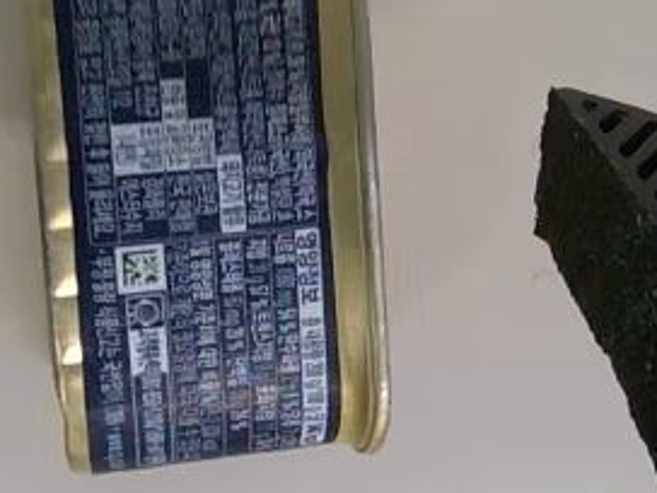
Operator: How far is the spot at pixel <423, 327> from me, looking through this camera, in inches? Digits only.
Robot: 8.3
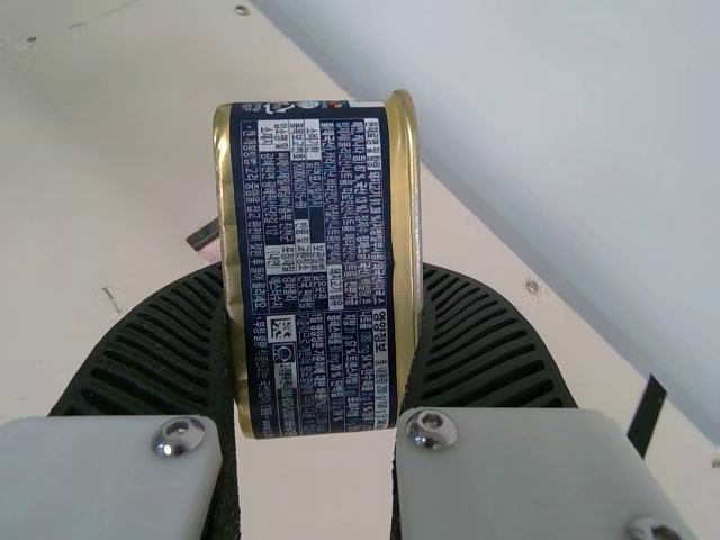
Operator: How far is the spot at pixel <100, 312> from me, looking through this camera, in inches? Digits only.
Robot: 12.4
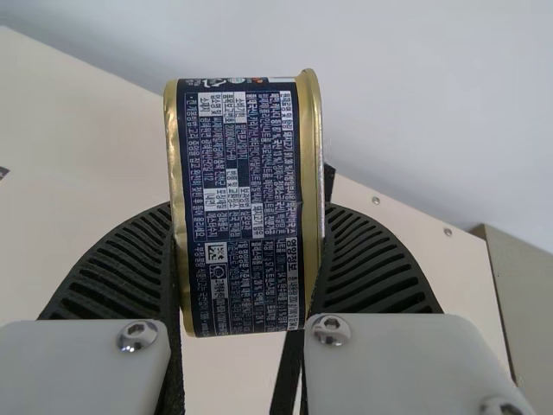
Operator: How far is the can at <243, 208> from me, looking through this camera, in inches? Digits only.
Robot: 3.9
